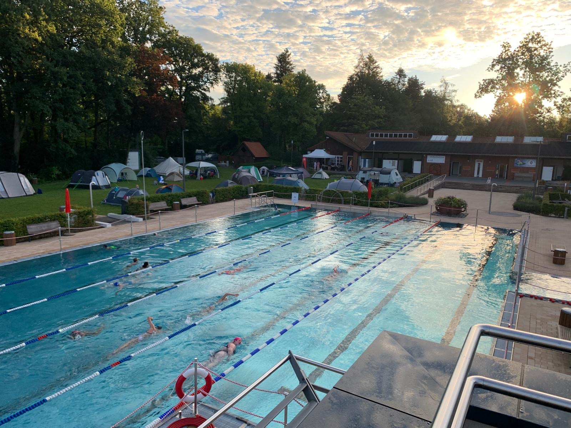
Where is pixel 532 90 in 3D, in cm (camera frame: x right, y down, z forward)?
(3318, -1663, 5184)

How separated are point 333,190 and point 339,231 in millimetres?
8145

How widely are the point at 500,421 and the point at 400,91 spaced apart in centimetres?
7266

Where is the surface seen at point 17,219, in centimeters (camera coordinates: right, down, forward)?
(-1221, 25, 1761)

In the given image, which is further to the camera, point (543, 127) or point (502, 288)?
point (543, 127)

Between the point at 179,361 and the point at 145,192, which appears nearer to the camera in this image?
the point at 179,361

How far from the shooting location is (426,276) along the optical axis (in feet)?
49.5

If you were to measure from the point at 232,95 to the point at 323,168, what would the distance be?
22.6 metres

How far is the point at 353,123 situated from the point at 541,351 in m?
53.6

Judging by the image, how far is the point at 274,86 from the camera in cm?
5894

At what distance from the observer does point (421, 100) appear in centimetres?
6744

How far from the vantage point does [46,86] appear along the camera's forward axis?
32.9 meters

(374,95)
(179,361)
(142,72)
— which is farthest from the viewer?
(374,95)

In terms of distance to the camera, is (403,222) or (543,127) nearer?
(403,222)

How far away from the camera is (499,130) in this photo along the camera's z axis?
54125mm

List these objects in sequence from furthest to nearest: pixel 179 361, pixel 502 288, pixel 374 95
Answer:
pixel 374 95
pixel 502 288
pixel 179 361

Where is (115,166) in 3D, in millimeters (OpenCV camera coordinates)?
(-17082, -4822, 38844)

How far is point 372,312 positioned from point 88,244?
13165 millimetres

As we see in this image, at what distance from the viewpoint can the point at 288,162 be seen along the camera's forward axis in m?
57.4

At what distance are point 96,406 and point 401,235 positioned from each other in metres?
16.8

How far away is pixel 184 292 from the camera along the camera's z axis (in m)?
13.4

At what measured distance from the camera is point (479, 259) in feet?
56.1

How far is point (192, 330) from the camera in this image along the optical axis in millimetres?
10820
